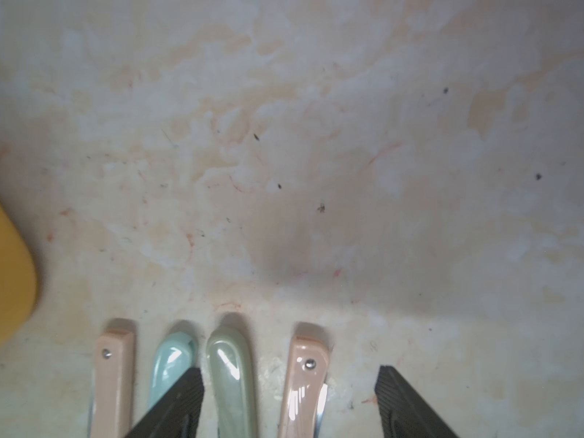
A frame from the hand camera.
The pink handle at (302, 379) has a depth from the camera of 146 millimetres.
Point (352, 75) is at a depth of 143 millimetres.
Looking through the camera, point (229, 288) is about 161 millimetres away.
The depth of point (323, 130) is 148 millimetres.
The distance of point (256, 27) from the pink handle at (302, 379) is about 194 millimetres.
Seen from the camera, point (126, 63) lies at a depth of 156 millimetres.
